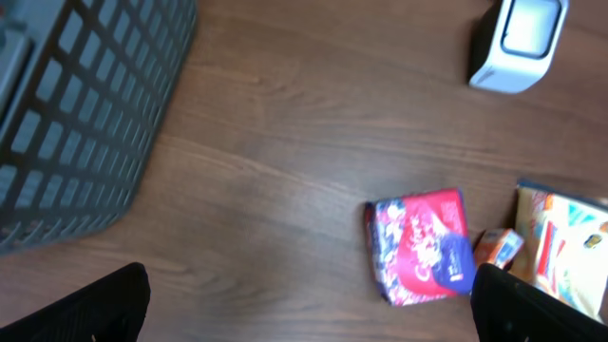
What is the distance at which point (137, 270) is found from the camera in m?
0.091

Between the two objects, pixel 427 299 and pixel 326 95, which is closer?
pixel 427 299

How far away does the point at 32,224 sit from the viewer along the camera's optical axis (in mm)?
224

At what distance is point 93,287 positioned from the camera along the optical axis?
0.251 ft

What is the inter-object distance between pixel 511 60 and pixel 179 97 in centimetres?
47.1

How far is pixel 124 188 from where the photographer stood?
35.9cm

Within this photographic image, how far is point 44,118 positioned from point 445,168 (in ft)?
1.511

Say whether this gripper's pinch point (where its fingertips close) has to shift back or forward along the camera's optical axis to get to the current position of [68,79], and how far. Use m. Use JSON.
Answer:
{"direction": "forward", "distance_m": 0.114}

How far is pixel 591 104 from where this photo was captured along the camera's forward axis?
496 millimetres

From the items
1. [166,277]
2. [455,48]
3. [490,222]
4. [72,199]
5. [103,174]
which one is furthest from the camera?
[455,48]

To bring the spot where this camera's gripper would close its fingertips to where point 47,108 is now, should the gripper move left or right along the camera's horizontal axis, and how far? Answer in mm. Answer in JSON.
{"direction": "left", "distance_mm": 166}

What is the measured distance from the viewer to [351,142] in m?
0.454

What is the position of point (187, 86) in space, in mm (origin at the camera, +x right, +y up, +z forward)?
(-170, 124, 447)

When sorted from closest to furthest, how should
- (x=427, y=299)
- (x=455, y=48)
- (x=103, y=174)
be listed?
(x=103, y=174) < (x=427, y=299) < (x=455, y=48)

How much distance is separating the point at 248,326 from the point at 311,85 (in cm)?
34.7

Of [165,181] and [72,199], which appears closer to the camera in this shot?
[72,199]

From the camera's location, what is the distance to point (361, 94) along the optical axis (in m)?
0.467

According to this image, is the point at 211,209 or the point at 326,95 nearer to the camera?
the point at 211,209

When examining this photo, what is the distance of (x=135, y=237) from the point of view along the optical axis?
41.1 cm

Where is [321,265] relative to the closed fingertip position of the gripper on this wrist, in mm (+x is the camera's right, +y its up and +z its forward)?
(24, -94, 328)

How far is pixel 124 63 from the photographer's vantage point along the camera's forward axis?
274 mm

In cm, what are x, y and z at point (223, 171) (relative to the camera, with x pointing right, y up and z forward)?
(-11.4, 0.1, 43.3)

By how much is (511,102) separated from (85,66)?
0.555 m

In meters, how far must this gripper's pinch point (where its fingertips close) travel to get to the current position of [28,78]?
0.198

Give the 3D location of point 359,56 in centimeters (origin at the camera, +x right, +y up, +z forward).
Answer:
(8.5, 17.9, 47.6)

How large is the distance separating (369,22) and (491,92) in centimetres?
22.4

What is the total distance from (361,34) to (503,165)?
0.298 metres
